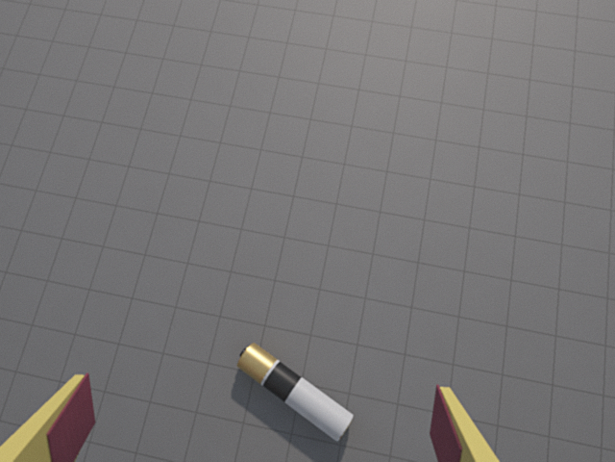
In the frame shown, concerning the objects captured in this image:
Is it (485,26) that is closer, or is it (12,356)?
(12,356)

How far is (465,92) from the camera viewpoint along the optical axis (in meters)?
0.22

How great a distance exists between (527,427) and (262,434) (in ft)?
0.31

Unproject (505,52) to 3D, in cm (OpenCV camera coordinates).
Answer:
(8.7, -7.8, 22.9)

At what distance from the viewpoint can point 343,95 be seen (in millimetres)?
225

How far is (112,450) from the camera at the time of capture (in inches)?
7.32

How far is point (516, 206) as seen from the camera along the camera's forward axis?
0.21m

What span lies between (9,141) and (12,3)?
7.2 centimetres

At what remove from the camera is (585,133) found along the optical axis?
217 mm

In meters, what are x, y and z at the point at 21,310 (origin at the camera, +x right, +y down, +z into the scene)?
(-0.112, 0.031, 0.201)

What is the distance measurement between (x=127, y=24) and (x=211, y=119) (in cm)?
6.5

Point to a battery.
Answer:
(295, 391)

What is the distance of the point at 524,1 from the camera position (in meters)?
0.24

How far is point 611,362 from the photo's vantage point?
19.1 centimetres

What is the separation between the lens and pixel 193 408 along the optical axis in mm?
190

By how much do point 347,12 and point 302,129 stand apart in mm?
62
